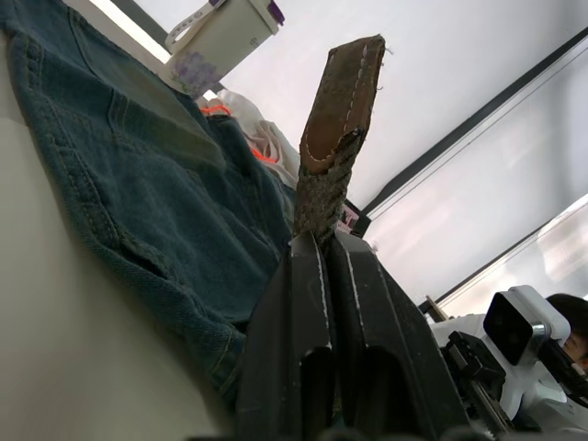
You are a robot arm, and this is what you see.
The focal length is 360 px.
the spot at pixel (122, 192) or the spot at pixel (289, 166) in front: the spot at pixel (122, 192)
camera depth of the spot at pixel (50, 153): 19.1 centimetres
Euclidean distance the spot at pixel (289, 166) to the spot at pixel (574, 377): 56.7 centimetres
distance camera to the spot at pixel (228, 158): 44.3 centimetres
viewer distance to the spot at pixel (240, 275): 25.6 centimetres
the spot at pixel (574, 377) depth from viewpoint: 22.8 centimetres
